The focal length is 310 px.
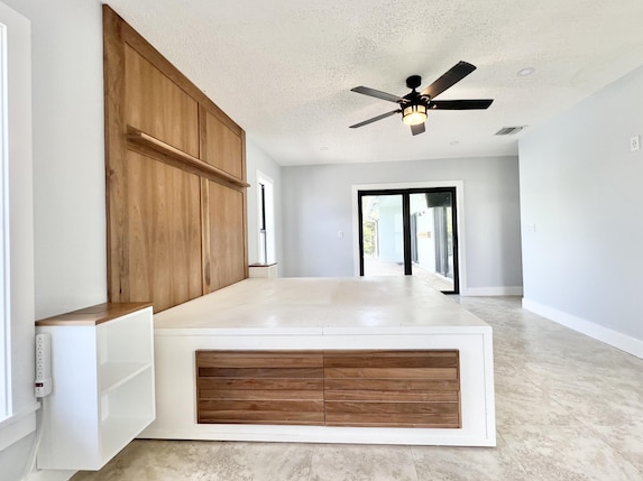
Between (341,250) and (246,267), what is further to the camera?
(341,250)

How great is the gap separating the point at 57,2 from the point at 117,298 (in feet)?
5.00

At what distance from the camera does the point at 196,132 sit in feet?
9.15

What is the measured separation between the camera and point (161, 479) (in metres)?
1.52

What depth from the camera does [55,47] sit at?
1.49m

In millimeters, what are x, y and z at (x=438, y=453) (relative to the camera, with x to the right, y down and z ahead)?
(602, 1093, 1574)

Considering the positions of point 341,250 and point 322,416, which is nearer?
point 322,416

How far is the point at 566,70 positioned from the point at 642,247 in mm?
1674

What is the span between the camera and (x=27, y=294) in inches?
51.6

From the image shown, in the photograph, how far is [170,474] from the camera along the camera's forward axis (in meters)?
1.55

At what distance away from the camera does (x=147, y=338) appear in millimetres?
1659

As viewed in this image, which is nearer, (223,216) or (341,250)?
(223,216)

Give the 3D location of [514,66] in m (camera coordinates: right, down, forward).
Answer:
(1.58, -1.42, 2.39)

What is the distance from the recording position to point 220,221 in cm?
326

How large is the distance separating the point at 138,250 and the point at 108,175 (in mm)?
501

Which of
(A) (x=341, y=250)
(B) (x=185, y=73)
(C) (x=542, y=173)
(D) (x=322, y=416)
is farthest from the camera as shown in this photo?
(A) (x=341, y=250)

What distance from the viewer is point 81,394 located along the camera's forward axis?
134 centimetres

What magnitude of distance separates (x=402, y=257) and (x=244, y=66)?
4.41m

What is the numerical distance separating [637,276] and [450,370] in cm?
239

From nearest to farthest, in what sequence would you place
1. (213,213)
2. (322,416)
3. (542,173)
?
1. (322,416)
2. (213,213)
3. (542,173)

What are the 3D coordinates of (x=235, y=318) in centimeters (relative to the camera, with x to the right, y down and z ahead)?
(-53, 48, 193)

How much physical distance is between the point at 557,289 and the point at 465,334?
313 centimetres

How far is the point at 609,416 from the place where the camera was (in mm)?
1825
